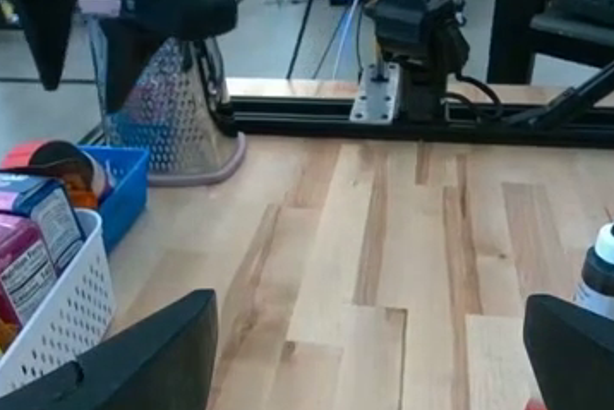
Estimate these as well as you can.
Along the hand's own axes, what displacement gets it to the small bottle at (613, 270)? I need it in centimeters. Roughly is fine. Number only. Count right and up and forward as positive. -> [17, -9, 22]
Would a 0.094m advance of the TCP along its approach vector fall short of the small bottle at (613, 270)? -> Yes.
